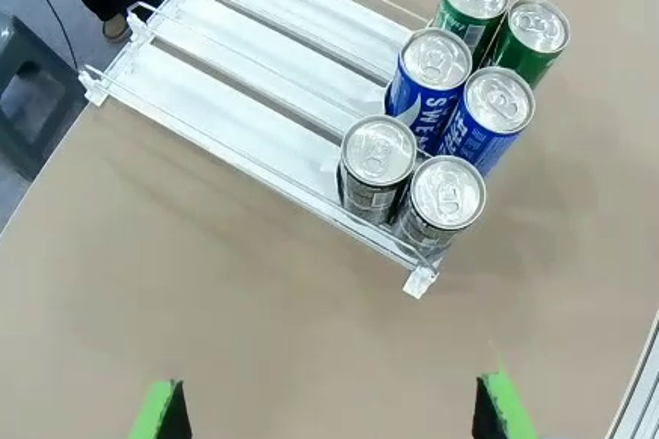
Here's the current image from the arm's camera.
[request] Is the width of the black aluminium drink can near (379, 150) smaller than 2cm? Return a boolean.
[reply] False
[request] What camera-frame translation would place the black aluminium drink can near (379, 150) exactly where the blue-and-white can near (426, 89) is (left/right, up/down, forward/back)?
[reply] Right: 3.3cm, up: 4.2cm, back: 0.1cm
